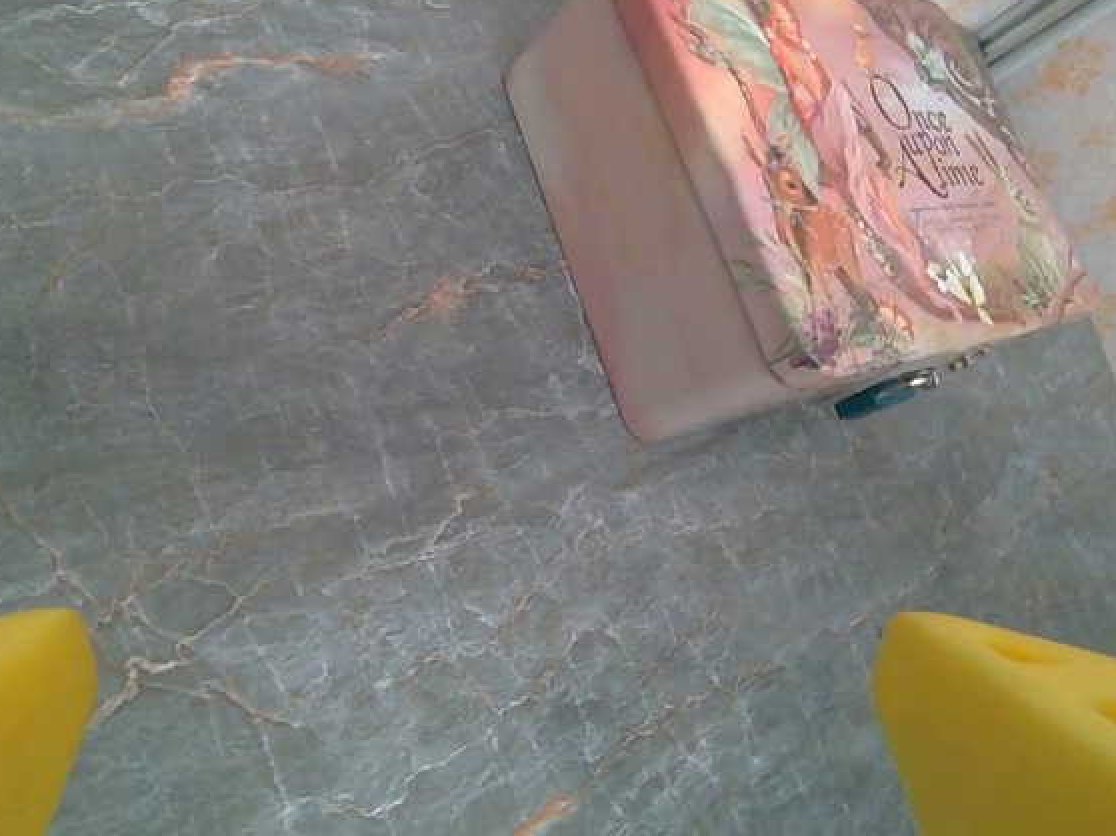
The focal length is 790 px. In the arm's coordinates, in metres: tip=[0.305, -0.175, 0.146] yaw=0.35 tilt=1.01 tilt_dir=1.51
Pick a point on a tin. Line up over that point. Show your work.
Tin: pixel (803, 177)
Going straight down, the gripper lands at: (201, 691)
Offset right in the picture ≈ 0.161 m
Offset up in the picture ≈ 0.164 m
Picture right, in the arm's axes = (cos(yaw), sin(yaw)) = (cos(0.35), sin(0.35)) = (0.939, 0.343)
Picture up, in the arm's axes = (-sin(yaw), cos(yaw)) = (-0.343, 0.939)
Move = offset right · picture right + offset up · picture up = 0.161 · (0.939, 0.343) + 0.164 · (-0.343, 0.939) = (0.095, 0.209) m
Goal = tip + move = (0.305, -0.175) + (0.095, 0.209) = (0.400, 0.034) m
Distance to move = √(0.095² + 0.209²) = 0.230 m
Lined up before the move (within 0.02 m)? 0.230 ≥ 0.02, so no
